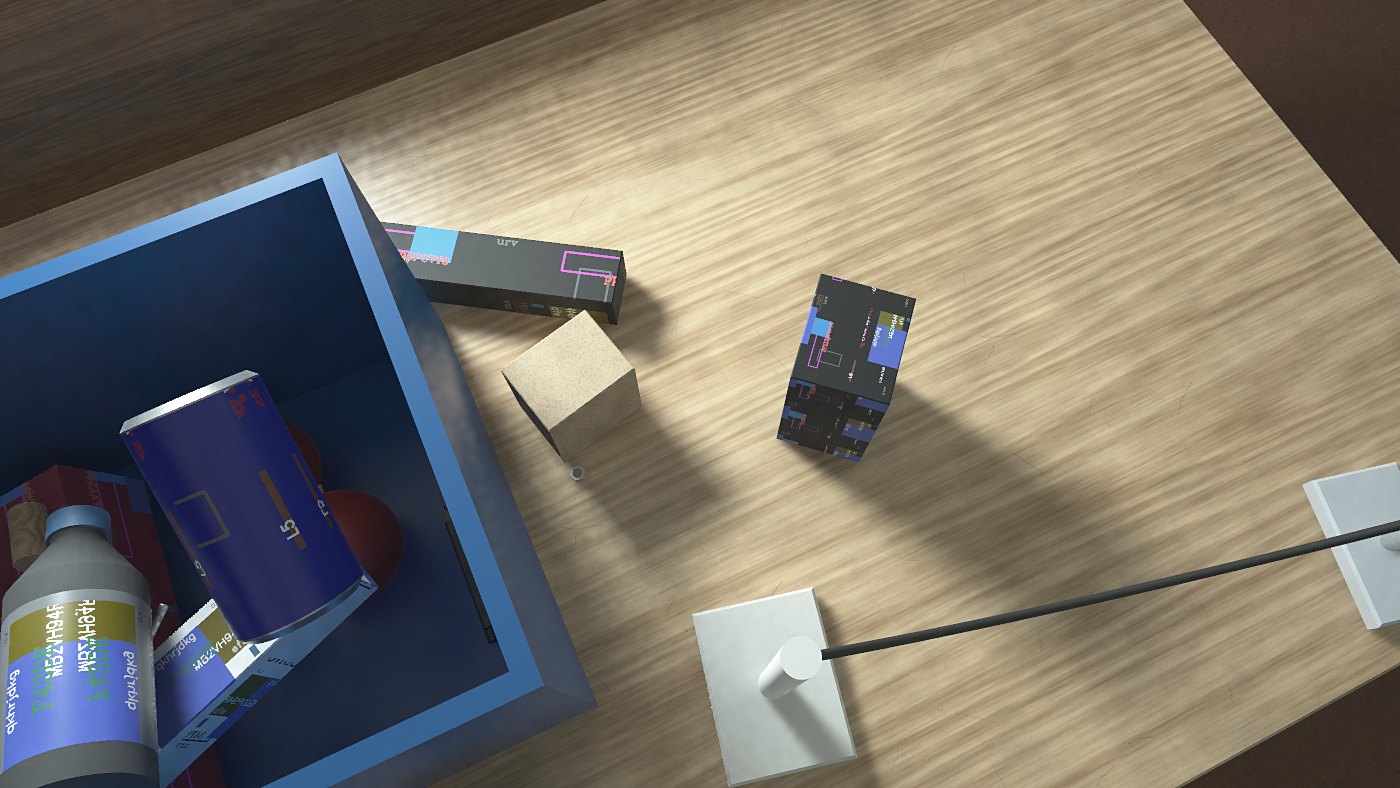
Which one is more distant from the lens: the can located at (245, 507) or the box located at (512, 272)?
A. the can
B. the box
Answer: B
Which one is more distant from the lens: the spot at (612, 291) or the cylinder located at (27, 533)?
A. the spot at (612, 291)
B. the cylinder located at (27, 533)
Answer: A
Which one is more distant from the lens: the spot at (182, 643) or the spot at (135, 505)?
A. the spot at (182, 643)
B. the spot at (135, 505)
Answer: B
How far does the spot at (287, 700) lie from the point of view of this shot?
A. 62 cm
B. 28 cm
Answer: A
